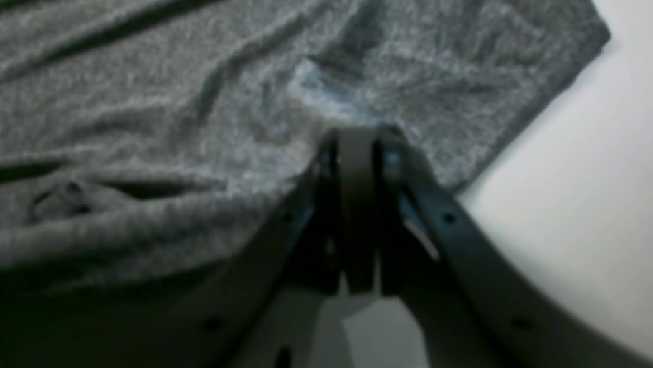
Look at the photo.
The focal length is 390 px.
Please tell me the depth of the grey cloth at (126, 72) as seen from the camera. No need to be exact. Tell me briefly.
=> From the viewpoint of this photo, the grey cloth at (126, 72) is 10in away.
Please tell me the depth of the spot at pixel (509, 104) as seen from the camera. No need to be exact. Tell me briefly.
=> From the viewpoint of this photo, the spot at pixel (509, 104) is 7in away.
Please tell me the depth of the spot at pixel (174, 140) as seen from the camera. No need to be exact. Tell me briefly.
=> From the viewpoint of this photo, the spot at pixel (174, 140) is 9in away.
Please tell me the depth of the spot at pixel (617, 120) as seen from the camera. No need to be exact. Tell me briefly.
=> From the viewpoint of this photo, the spot at pixel (617, 120) is 7in away.
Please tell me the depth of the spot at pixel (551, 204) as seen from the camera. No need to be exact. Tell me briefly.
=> From the viewpoint of this photo, the spot at pixel (551, 204) is 7in away.
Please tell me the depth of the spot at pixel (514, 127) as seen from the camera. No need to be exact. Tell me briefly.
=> From the viewpoint of this photo, the spot at pixel (514, 127) is 7in away.
